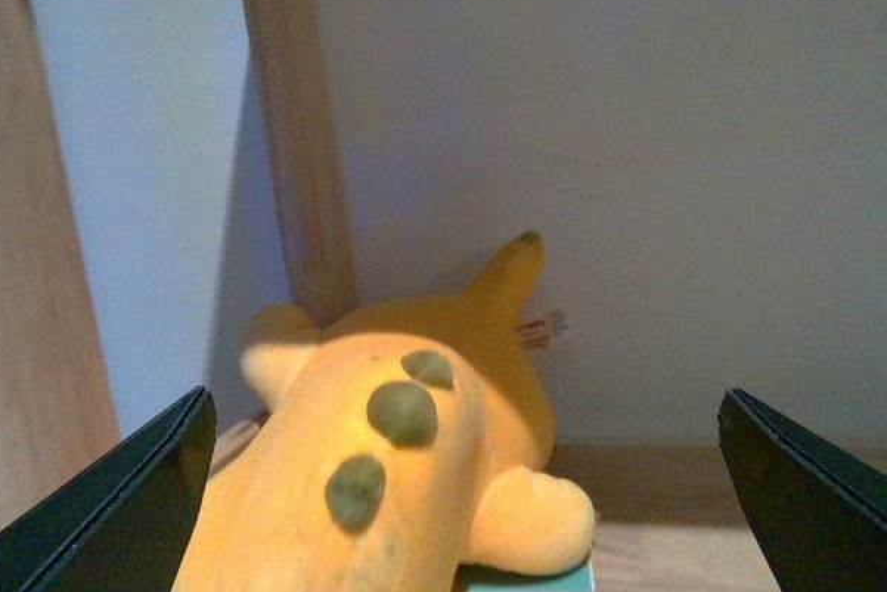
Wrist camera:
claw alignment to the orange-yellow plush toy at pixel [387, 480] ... 0.02 meters to the left / 0.07 meters down.
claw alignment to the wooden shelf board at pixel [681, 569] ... 0.11 meters to the right / 0.18 meters down.
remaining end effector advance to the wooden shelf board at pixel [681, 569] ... 0.09 meters.
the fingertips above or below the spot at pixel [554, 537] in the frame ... Above.
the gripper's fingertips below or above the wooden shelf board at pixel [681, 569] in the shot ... Above.
